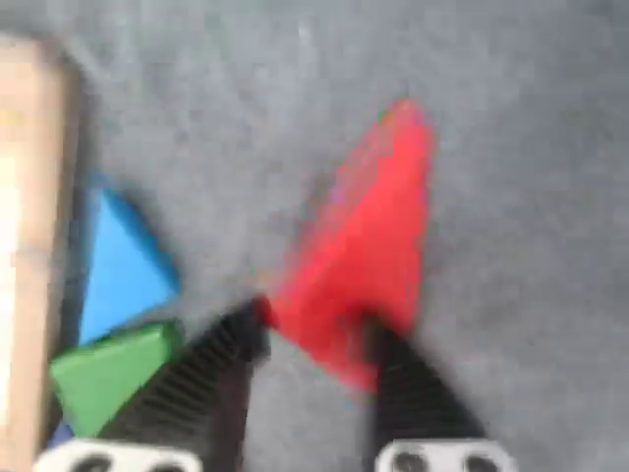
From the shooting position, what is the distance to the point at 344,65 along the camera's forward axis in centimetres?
10.8

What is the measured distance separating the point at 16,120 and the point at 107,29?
2.9 cm

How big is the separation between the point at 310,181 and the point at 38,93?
0.07 m

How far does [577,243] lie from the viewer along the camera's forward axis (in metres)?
0.13

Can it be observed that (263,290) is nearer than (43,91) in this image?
No

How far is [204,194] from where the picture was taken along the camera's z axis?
4.63 inches

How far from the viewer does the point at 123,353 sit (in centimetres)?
12.3

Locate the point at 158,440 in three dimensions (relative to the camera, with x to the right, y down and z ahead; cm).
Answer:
(-2.6, 3.6, 7.8)

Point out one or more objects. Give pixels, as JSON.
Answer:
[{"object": "red triangle", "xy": [365, 237]}]

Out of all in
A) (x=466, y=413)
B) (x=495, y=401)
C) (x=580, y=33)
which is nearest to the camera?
(x=466, y=413)

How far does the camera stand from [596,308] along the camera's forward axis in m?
0.13

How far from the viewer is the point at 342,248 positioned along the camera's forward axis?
110mm

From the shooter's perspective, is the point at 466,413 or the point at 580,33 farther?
the point at 580,33

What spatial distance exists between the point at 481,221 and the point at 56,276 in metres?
0.12

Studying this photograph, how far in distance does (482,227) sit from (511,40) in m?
0.05

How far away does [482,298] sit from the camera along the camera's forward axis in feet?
0.43

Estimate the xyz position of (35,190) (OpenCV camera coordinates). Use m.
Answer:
(-0.066, -0.010, 0.109)

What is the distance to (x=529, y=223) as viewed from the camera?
4.90 inches
